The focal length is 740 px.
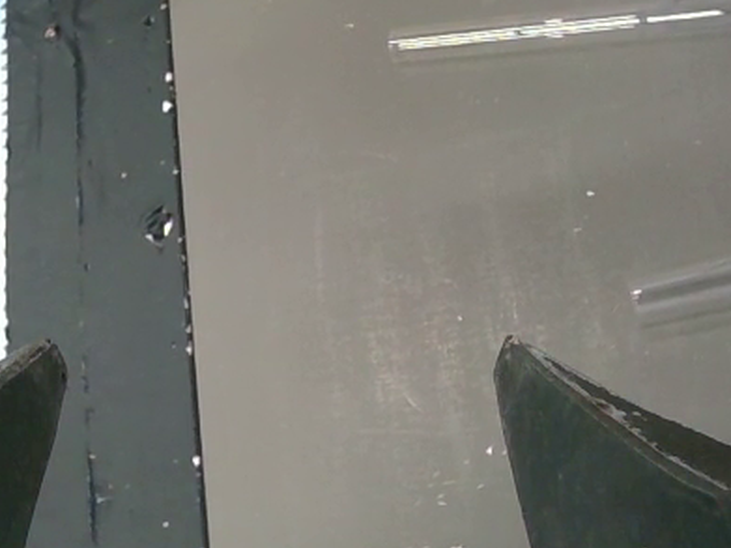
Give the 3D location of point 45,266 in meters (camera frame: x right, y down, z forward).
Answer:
(-0.176, -0.004, 0.389)

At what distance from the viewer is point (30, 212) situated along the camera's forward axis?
40.0 cm

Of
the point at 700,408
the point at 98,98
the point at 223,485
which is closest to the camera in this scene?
the point at 700,408

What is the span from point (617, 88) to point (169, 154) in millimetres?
218

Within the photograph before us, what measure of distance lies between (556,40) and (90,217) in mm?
250

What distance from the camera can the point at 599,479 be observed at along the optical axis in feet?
0.34

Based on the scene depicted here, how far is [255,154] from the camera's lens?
1.188 feet

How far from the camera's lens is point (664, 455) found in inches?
3.68

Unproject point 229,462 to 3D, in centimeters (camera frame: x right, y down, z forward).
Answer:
(-6.4, 8.7, 33.7)

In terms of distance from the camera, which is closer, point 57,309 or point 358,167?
point 358,167

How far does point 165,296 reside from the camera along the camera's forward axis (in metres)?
0.36

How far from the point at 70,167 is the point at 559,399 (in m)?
0.35

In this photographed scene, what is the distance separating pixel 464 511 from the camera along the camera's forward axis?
0.30m

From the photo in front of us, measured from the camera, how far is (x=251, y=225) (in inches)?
14.01

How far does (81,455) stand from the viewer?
1.182 ft

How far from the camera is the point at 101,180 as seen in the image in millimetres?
388

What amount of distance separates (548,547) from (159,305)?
10.80 inches

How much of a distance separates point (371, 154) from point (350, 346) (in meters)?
0.09

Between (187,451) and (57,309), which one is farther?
(57,309)

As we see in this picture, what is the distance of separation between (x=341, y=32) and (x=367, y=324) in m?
0.14

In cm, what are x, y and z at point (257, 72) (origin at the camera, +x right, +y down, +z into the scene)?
(-5.6, -10.4, 37.1)

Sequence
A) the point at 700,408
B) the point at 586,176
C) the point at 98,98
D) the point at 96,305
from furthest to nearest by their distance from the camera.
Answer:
1. the point at 98,98
2. the point at 96,305
3. the point at 586,176
4. the point at 700,408

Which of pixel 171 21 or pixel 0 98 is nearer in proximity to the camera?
pixel 171 21
